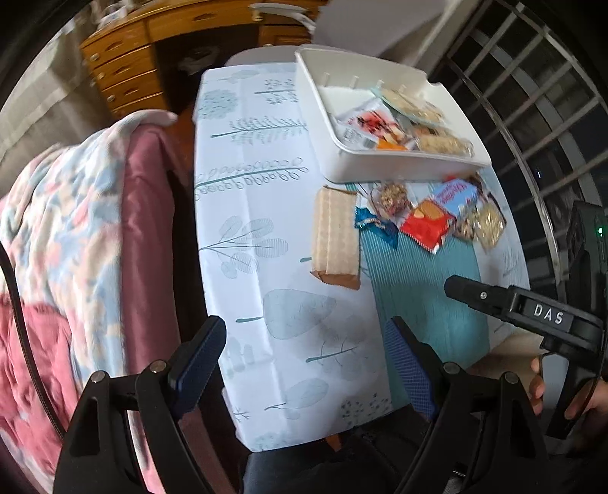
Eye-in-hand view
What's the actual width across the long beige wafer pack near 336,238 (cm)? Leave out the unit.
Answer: 6.0
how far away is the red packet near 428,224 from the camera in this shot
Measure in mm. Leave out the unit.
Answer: 280
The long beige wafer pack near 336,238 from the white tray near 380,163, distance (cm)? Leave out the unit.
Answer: 11.2
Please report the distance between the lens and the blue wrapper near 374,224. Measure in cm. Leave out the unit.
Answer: 29.3
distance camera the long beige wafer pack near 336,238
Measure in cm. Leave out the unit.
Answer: 28.6
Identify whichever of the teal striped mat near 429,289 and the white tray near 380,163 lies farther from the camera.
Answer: teal striped mat
